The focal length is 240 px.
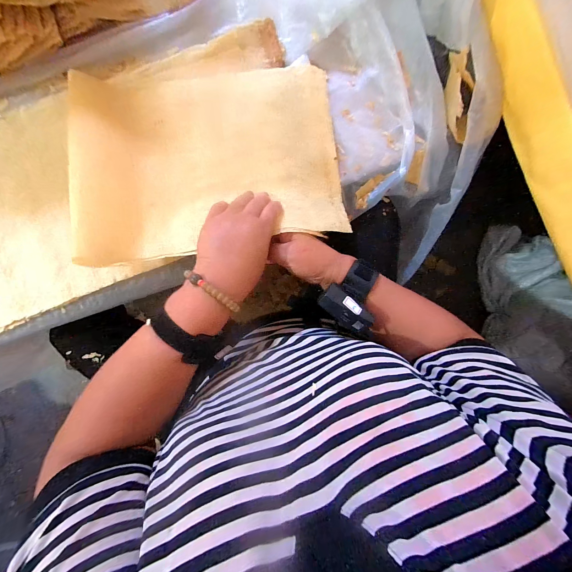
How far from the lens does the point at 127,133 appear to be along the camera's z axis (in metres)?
0.339

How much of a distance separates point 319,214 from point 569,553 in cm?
34.7

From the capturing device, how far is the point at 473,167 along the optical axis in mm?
364

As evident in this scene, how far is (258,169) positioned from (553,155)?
1.218ft

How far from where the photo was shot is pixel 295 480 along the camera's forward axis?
0.563 ft

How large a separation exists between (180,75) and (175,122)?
71mm

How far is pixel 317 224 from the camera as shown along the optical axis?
0.342 metres

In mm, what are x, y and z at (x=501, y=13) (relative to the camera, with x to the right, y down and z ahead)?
(274, -346, 310)

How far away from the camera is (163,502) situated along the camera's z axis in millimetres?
184

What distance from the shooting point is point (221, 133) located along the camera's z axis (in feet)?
1.201

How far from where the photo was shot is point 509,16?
0.306 meters

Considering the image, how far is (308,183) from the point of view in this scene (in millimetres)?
367

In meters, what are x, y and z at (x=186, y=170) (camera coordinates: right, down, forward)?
(-0.146, -0.169, 0.358)

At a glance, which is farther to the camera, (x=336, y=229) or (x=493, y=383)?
(x=336, y=229)

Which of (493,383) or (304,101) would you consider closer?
(493,383)

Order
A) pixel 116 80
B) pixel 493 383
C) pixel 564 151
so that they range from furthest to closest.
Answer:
pixel 116 80
pixel 564 151
pixel 493 383

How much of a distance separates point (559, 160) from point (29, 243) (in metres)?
0.701

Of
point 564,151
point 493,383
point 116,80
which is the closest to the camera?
point 493,383

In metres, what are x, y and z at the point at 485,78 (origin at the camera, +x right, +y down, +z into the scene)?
(0.257, -0.268, 0.315)

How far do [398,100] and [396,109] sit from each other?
0.012m

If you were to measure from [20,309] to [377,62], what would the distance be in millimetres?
635

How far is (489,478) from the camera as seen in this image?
0.500 feet

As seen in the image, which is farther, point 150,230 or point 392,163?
point 392,163
